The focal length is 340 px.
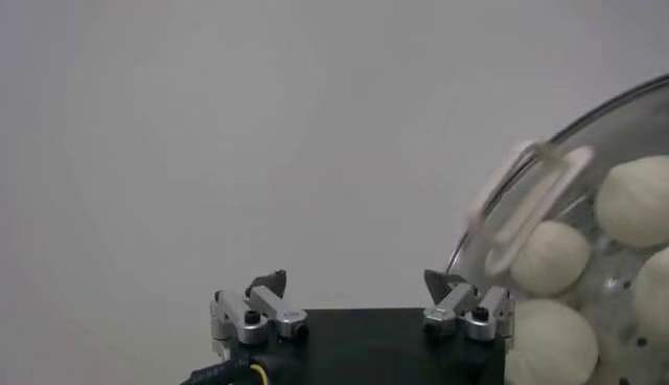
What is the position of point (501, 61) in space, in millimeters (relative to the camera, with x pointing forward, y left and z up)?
(593, -284, 234)

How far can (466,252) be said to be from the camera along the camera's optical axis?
394mm

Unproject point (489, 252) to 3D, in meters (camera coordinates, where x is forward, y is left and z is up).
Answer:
(0.382, -0.170, -0.063)

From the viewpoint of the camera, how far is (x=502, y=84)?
0.594m

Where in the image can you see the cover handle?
(528, 204)

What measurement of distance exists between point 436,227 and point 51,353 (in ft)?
2.286

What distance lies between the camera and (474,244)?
1.292ft

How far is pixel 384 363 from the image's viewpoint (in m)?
0.133

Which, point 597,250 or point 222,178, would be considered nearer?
point 597,250

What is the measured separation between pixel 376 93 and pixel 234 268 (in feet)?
1.267

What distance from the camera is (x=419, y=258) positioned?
59.5cm

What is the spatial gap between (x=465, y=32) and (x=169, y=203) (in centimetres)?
58.6

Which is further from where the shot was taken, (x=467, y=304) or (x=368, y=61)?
(x=368, y=61)

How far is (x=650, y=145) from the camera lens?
0.296 m

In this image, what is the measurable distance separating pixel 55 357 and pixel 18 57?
0.507 meters

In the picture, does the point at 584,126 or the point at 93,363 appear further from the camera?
the point at 93,363

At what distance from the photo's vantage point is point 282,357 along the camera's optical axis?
0.453 ft

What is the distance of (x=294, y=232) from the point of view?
1.943 ft
